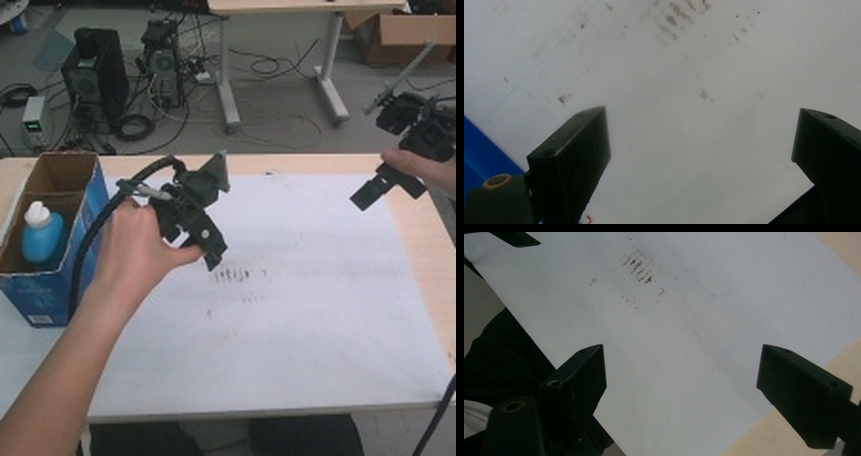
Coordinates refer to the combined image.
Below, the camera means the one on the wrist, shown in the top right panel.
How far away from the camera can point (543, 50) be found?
24.3cm

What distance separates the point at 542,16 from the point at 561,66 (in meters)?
0.05

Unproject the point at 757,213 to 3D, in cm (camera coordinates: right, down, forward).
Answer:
(10.9, 11.6, 26.8)

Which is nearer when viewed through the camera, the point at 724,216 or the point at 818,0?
the point at 818,0

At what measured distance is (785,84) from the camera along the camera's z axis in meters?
0.24

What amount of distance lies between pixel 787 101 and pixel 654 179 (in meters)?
0.16

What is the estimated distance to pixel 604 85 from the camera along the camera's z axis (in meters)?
0.25

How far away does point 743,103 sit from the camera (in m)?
0.25

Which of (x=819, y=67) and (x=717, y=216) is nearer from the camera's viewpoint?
(x=819, y=67)

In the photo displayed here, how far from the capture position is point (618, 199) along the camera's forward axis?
0.880 ft

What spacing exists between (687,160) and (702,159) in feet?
0.05

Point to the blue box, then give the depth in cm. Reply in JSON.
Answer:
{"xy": [469, 167], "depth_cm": 21.6}

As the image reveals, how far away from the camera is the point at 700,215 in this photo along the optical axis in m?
0.27

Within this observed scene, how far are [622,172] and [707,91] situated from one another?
124 mm

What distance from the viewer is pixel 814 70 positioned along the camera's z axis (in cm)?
23.9

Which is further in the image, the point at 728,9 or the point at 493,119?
the point at 493,119

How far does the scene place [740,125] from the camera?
25.1cm

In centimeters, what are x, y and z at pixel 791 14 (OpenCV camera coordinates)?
(12.7, -9.7, 23.0)
